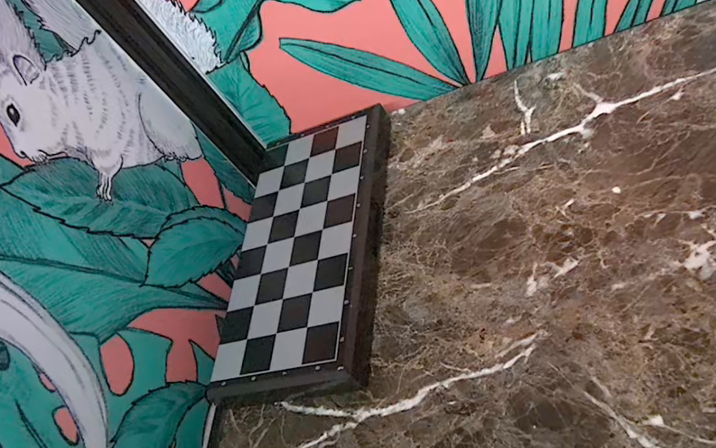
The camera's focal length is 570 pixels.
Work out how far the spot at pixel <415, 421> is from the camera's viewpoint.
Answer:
Roughly 41.4 centimetres
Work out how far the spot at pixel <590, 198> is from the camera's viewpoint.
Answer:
Roughly 44.3 centimetres
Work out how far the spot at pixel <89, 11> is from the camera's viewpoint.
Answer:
Roughly 58.4 centimetres
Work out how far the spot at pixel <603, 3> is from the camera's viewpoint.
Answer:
Roughly 54.1 centimetres
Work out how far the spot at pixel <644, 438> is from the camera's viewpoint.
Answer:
Roughly 32.7 centimetres
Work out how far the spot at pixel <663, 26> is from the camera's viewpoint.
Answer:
Roughly 50.4 centimetres
